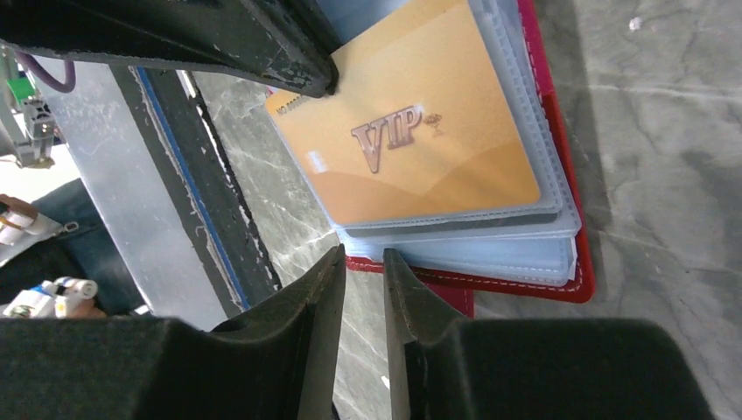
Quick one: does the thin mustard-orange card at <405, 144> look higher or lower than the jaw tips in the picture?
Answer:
higher
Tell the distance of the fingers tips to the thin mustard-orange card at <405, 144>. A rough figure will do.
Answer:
about 6 cm
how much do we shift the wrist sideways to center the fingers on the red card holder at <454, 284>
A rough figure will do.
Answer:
3 cm to the right
